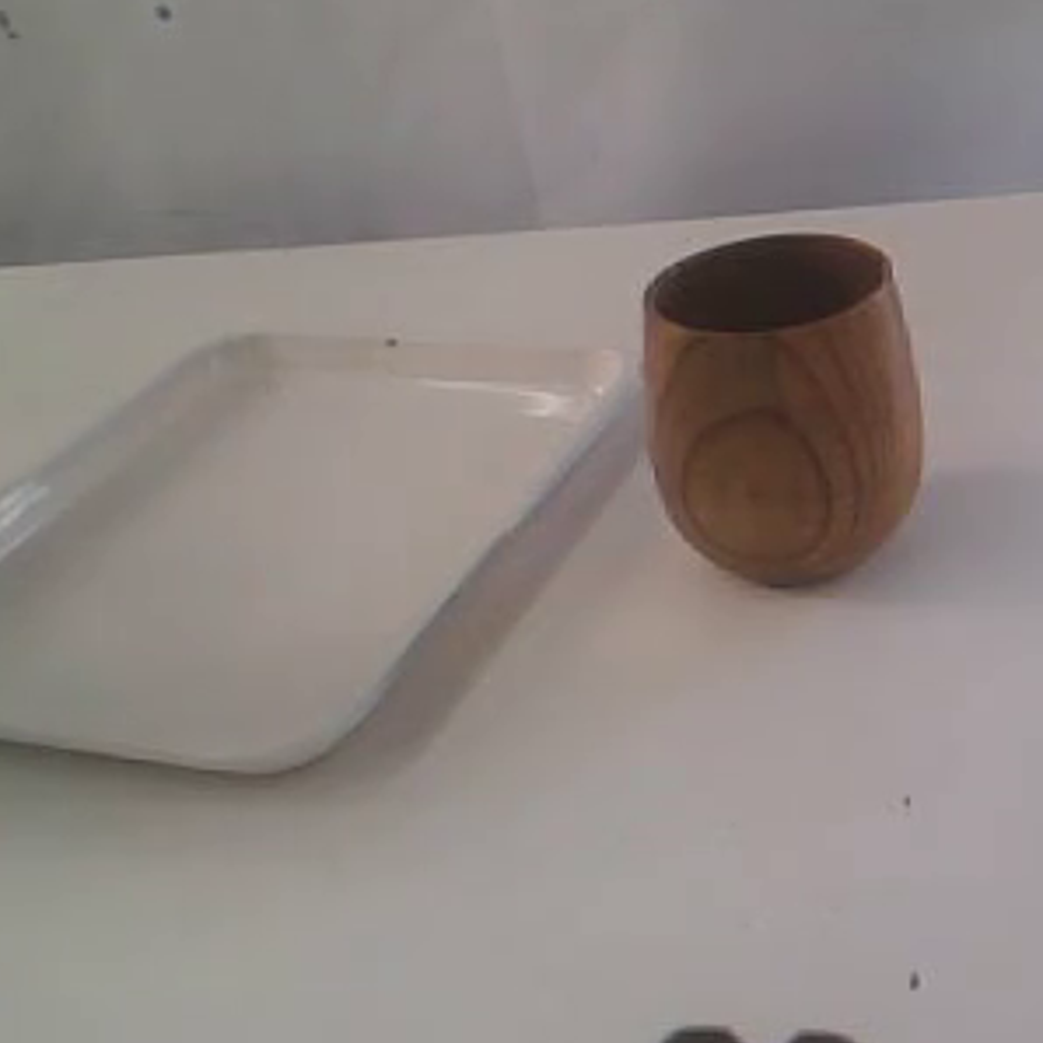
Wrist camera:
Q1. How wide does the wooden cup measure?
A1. roughly 74 millimeters

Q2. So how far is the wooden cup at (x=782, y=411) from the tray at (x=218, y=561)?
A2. roughly 200 millimeters

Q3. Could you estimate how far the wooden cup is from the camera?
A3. roughly 443 millimeters

